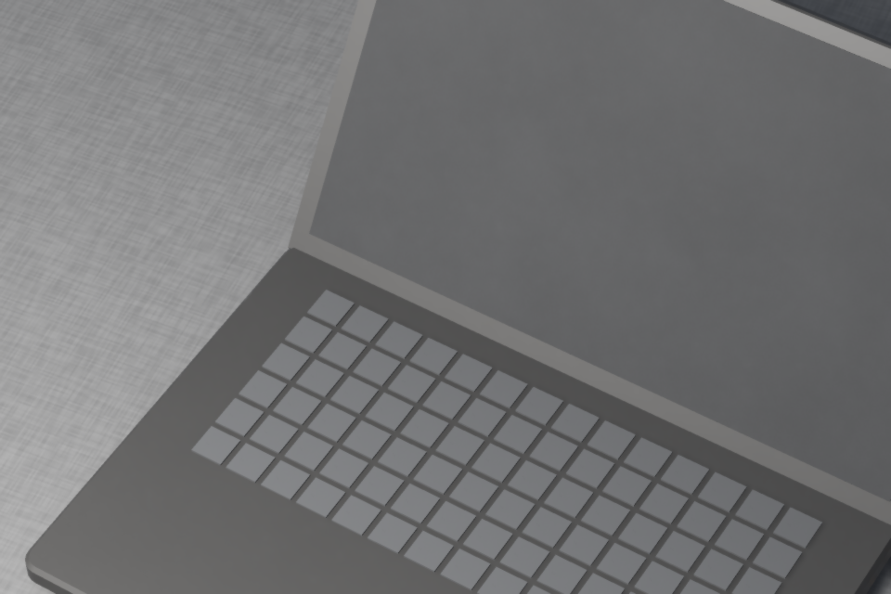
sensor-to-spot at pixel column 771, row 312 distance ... 1.42 m.
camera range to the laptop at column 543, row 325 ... 1.47 m.
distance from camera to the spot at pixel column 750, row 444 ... 1.43 m.
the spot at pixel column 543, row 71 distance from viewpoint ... 1.45 m.
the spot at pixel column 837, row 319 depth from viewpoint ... 1.40 m.
